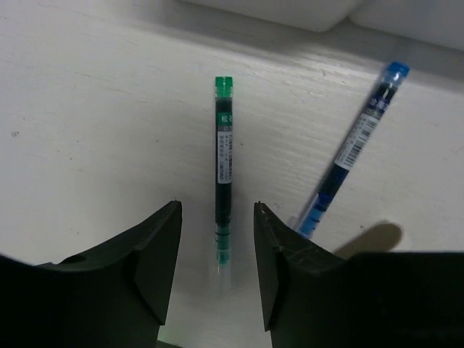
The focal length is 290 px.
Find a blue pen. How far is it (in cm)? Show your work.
Pixel: (396, 72)
Endpoints: (343, 144), (360, 154)
Span in the image = √((360 − 343)² + (154 − 144)²) = 20 px
Physical span ≈ 1.0 cm
Depth = focal length × physical span ÷ span in the image = 290 × 1.0 ÷ 20 = 14.5 cm
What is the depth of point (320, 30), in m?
0.14
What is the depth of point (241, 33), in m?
0.15
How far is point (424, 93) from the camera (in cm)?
14.8
